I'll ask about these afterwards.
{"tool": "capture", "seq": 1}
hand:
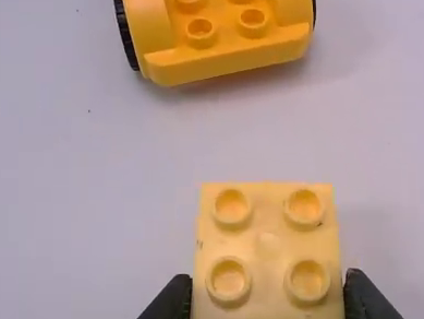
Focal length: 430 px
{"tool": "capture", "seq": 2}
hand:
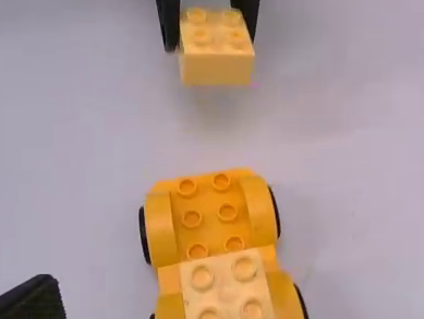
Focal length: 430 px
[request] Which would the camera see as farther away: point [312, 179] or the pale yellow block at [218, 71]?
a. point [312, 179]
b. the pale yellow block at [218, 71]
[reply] a
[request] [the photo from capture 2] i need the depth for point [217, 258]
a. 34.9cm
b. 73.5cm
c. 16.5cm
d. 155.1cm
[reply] c
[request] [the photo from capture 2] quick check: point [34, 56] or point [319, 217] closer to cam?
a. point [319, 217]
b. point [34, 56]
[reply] a
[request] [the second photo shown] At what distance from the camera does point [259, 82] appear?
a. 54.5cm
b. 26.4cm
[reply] b
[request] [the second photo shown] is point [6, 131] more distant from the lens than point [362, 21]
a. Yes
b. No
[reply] b
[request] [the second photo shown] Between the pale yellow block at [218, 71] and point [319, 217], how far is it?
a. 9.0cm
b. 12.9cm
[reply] a
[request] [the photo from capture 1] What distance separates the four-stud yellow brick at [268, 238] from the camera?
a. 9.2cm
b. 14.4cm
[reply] a
